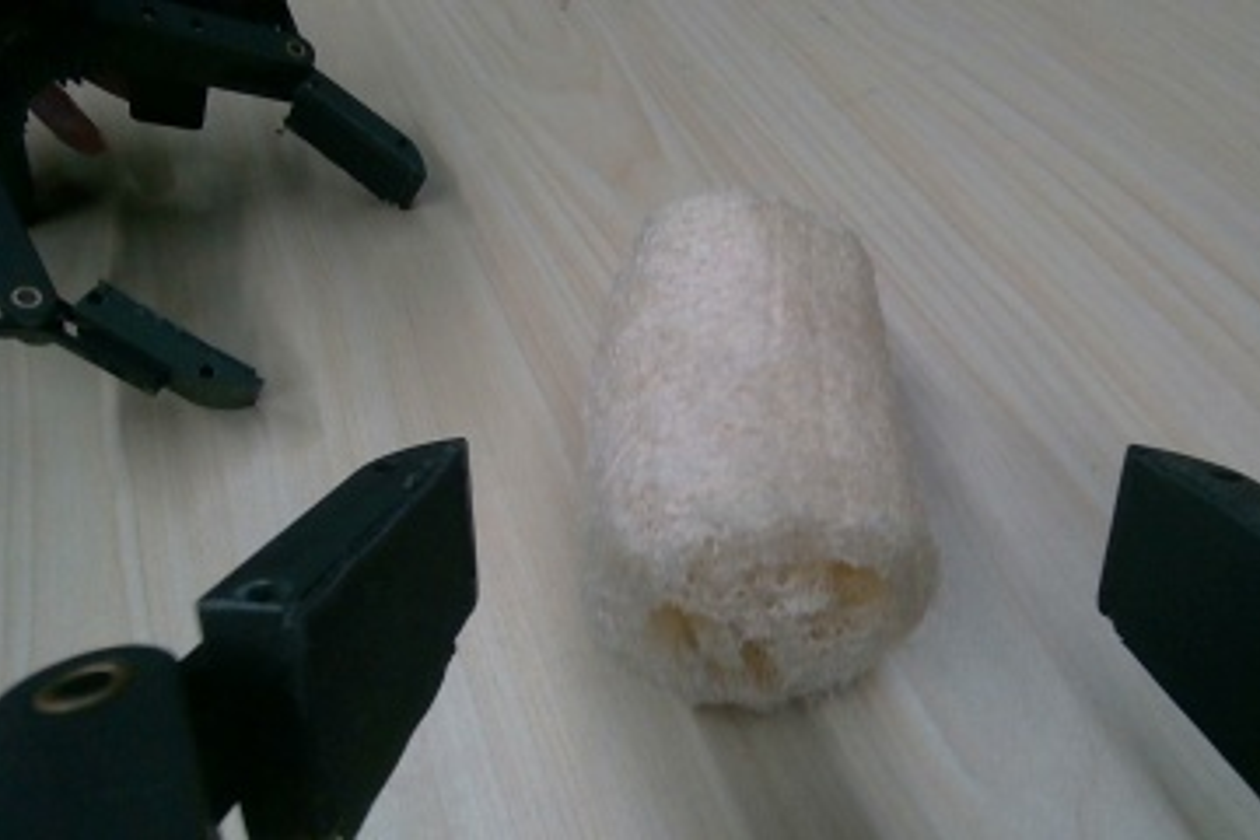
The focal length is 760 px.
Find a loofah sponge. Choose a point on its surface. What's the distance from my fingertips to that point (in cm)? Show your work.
Where the fingertips would meet: pixel (773, 464), depth ≈ 11.2 cm
Loofah sponge: pixel (761, 551), depth ≈ 11.6 cm
Forward = object depth - fingertip depth = 11.6 - 11.2 = 0.4 cm
Right of the fingertips ≈ -0.1 cm
Down from the fingertips ≈ 1.4 cm
Straight-line distance = √(forward² + right² + down²) = √(0.4² + (-0.1)² + 1.4²) = 1.5 cm
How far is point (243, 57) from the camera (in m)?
0.210
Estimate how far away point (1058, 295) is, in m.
0.210
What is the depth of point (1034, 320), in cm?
20.6
